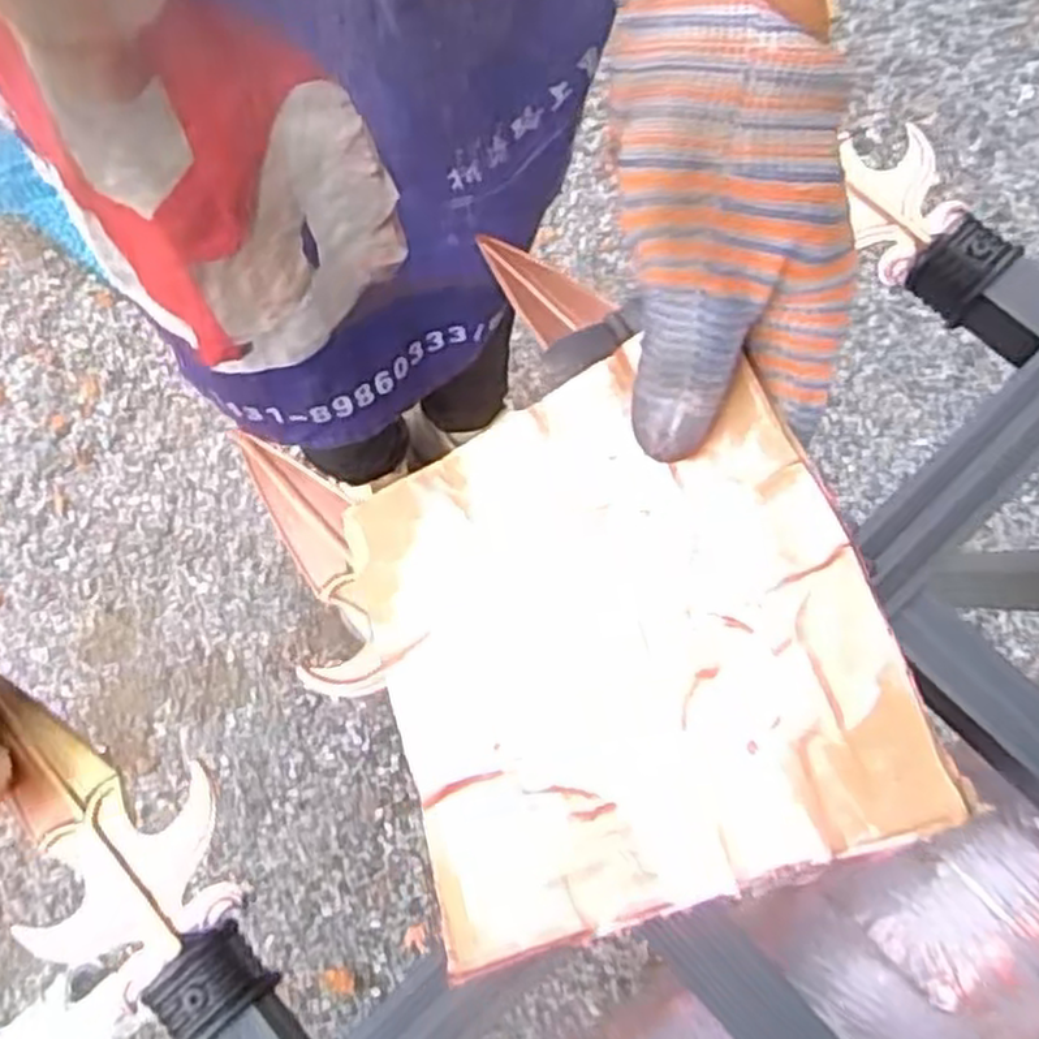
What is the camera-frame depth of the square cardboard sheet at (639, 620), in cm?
29.2
